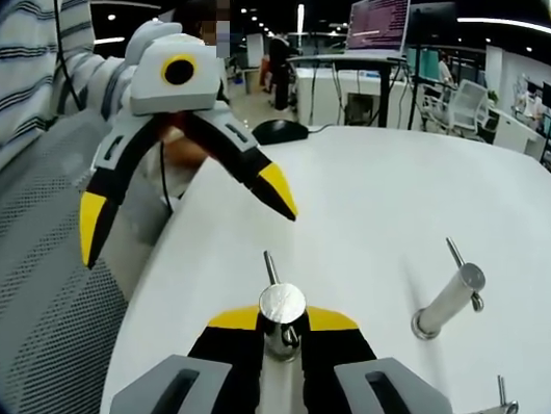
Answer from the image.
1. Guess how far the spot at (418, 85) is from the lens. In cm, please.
140.9 cm.
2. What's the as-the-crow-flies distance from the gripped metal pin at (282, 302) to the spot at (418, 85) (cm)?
211.8 cm.
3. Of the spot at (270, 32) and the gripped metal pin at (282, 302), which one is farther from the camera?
The spot at (270, 32).
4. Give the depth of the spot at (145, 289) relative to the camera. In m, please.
0.162 m.
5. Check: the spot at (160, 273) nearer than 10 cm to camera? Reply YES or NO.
NO.
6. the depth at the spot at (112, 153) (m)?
0.129 m.
